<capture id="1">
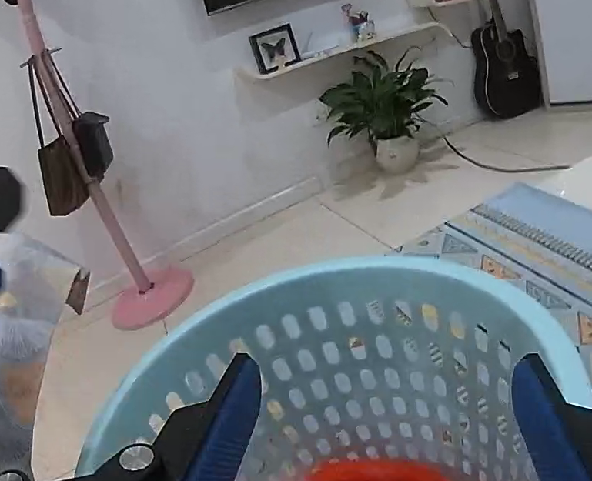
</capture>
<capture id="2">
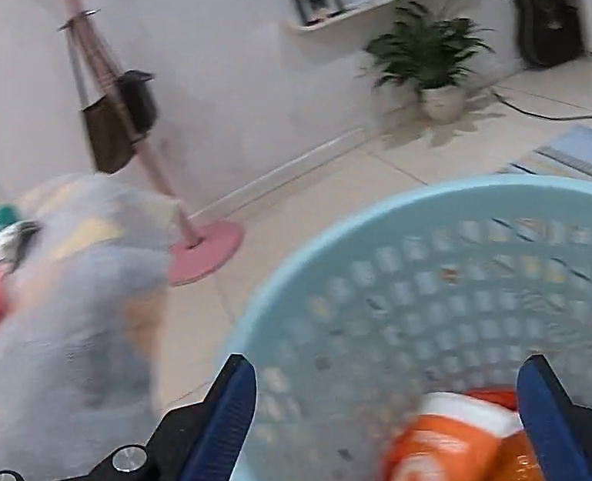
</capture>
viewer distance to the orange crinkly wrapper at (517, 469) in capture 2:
0.28 metres
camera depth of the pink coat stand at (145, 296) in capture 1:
1.84 metres
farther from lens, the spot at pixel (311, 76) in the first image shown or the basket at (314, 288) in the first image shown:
the spot at pixel (311, 76) in the first image shown
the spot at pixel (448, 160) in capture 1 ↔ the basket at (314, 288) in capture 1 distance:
1.86 metres
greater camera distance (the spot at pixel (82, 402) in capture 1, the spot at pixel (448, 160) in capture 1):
the spot at pixel (448, 160) in capture 1
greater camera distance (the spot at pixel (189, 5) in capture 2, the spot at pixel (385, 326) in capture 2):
the spot at pixel (189, 5) in capture 2
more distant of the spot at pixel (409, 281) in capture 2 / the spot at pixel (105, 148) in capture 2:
the spot at pixel (105, 148) in capture 2
